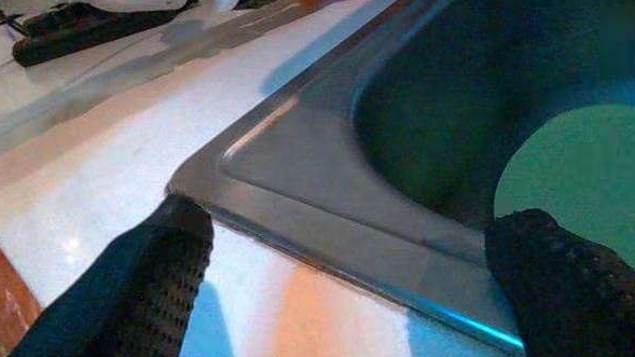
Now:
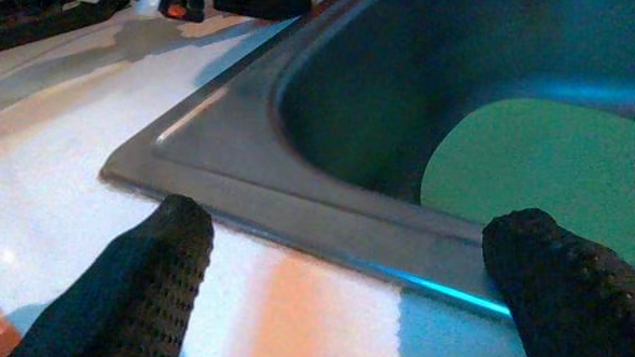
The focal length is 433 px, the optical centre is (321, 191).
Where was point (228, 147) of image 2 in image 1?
[301, 165]
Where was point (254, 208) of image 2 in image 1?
[335, 239]
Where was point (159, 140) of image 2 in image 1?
[227, 155]
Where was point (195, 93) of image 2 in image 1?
[266, 100]
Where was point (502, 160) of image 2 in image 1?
[588, 175]
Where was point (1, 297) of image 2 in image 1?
hidden
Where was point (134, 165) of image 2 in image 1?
[201, 183]
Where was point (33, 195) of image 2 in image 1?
[102, 208]
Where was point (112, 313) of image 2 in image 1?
on the gripper
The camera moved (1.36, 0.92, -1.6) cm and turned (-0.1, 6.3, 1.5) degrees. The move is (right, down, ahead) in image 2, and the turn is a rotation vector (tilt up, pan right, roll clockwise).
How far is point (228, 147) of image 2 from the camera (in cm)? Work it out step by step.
Same point in image 1: (301, 165)
Lens distortion: small
Corrected for the turn = (301, 165) rotated by (0.1, -6.3, -1.5) degrees = (252, 165)
Disparity in x = 252 - 228 = 24 px
Pixels from centre = 252 - 321 = -69 px
Depth = (focal length × move right - pixels from centre × move ahead) / disparity = (433 × 1.36 - (-69) × (-1.6)) / 24 = (588.88 - 110.4) / 24 = 478.48 / 24 = 19.9 cm
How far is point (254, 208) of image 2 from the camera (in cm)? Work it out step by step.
Same point in image 1: (335, 239)
Lens distortion: small
Corrected for the turn = (335, 239) rotated by (0.1, -6.3, -1.5) degrees = (289, 239)
Disparity in x = 289 - 254 = 35 px
Pixels from centre = 289 - 321 = -32 px
Depth = (focal length × move right - pixels from centre × move ahead) / disparity = (433 × 1.36 - (-32) × (-1.6)) / 35 = (588.88 - 51.2) / 35 = 537.68 / 35 = 15.4 cm
